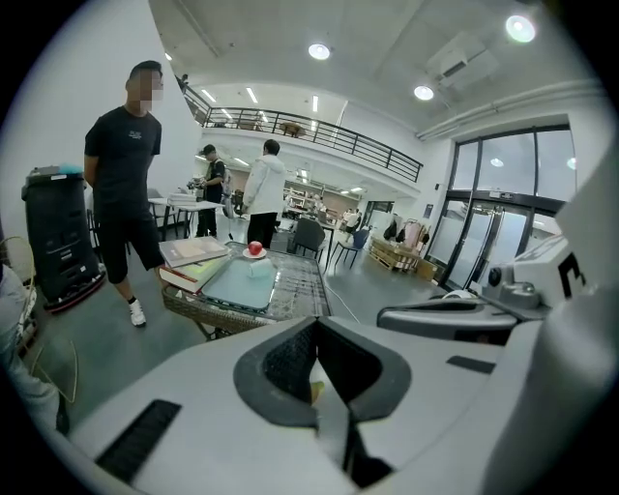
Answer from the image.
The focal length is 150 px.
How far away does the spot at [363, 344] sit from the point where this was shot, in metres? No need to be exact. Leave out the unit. 0.06
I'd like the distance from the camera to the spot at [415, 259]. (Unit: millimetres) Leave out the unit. 3379
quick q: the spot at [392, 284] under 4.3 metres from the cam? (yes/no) Yes
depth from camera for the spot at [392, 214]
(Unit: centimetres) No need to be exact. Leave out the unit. 502
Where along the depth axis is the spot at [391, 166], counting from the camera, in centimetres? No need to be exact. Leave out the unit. 408
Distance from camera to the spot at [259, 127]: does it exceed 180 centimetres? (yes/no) Yes
